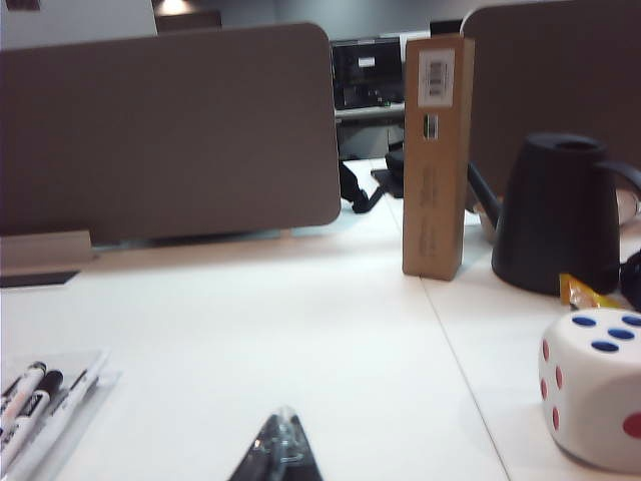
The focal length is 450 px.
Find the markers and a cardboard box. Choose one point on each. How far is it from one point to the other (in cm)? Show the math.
Markers: at (25, 399), depth ≈ 39.0 cm
Cardboard box: at (436, 154), depth ≈ 54.8 cm
Offset in the image plane ≈ 45.7 cm
Depth offset = 54.8 - 39.0 = 15.8 cm
Straight-line distance = √(offset in the image plane² + depth offset²) = √(45.7² + 15.8²) = 48.4 cm
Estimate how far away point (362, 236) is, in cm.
77.5
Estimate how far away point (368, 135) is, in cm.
356.9
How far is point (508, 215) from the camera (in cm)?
56.6
